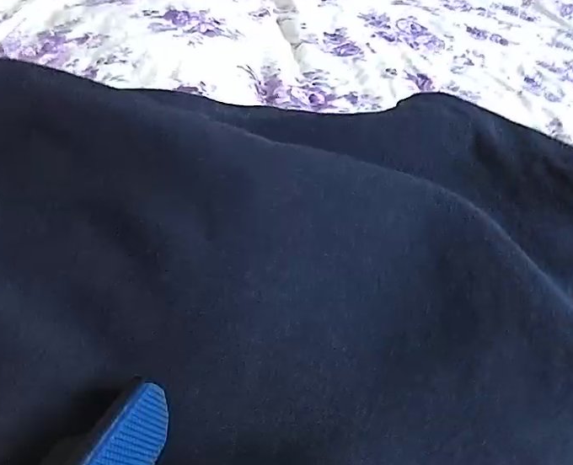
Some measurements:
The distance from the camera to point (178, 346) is 0.120 m.
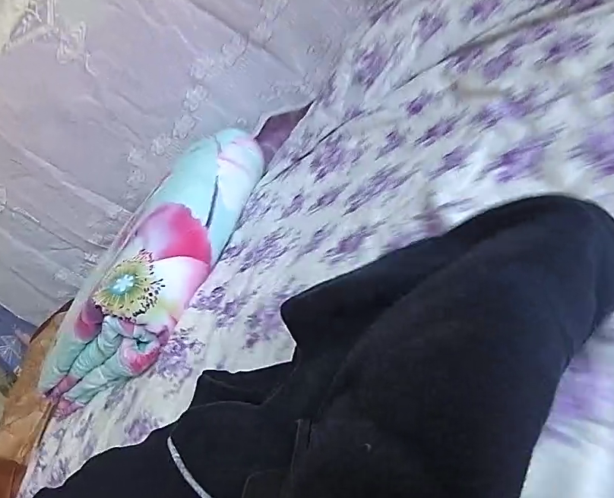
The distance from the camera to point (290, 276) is 0.432 m.
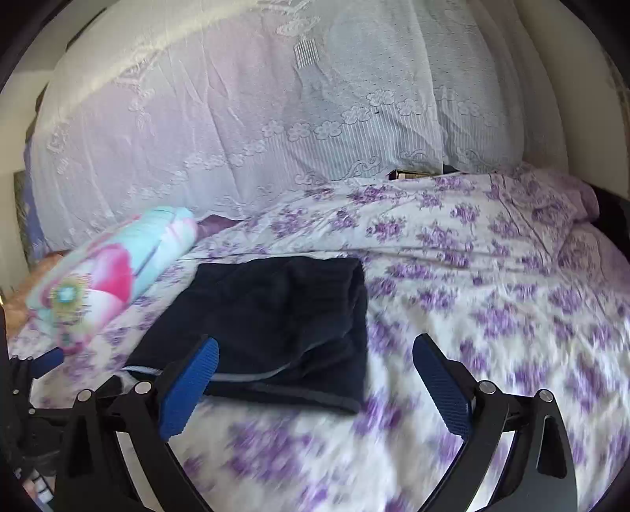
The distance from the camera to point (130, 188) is 0.492 m.
